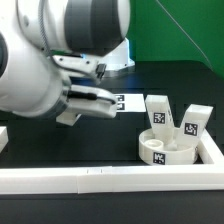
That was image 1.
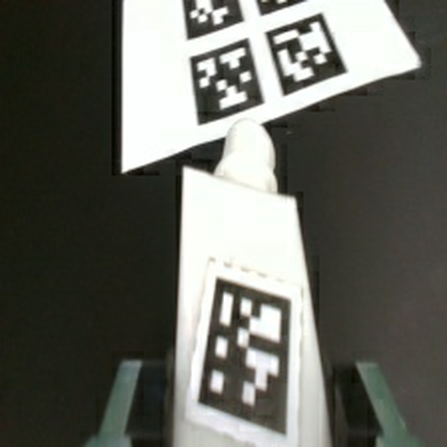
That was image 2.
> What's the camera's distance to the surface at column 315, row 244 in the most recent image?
Depth: 0.175 m.
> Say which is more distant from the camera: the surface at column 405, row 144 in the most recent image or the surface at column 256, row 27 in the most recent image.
The surface at column 256, row 27 in the most recent image is further away.
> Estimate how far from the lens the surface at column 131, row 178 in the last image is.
The surface at column 131, row 178 in the last image sits about 0.206 m away.
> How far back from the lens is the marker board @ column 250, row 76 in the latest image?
Close to 0.236 m.
